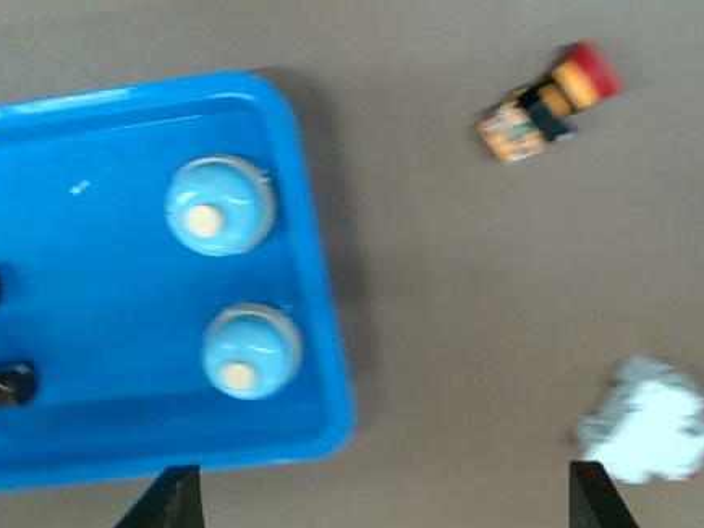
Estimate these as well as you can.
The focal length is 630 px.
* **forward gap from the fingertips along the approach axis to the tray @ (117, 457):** 28.1 cm.
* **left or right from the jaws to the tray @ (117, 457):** Left.
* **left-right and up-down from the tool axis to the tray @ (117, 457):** 21.3 cm left / 12.7 cm down.
